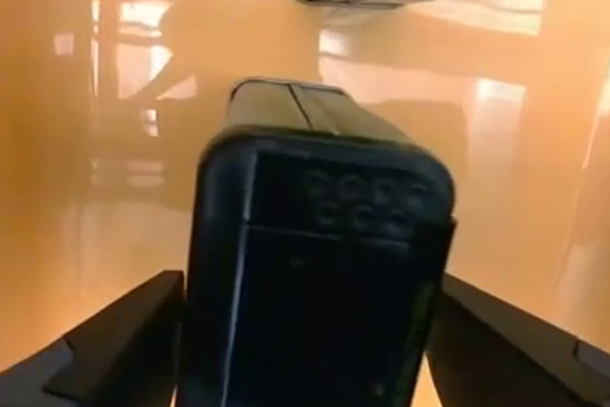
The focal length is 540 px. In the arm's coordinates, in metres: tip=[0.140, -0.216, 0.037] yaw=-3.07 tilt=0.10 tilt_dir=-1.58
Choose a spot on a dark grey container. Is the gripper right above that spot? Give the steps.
Dark grey container: pixel (311, 311)
Going straight down, the gripper lands at: (303, 289)
Error right in the picture ≈ -0.001 m
Error up in the picture ≈ 0.009 m (as if seen from straight overhead; perspective puts the point's pixel below the landing spot)
Picture right, in the arm's axes = (cos(yaw), sin(yaw)) = (cos(-3.07), sin(-3.07)) = (-0.997, -0.072)
Picture up, in the arm's axes = (-sin(yaw), cos(yaw)) = (0.072, -0.997)
Move = error right × picture right + error up × picture up = -0.001 × (-0.997, -0.072) + 0.009 × (0.072, -0.997) = (0.002, -0.009) m
Goal = tip + move = (0.140, -0.216) + (0.002, -0.009) = (0.142, -0.225) m
Distance to move = √(0.002² + (-0.009)²) = 0.009 m
Lined up (within 0.02 m)? 0.009 < 0.02, so yes
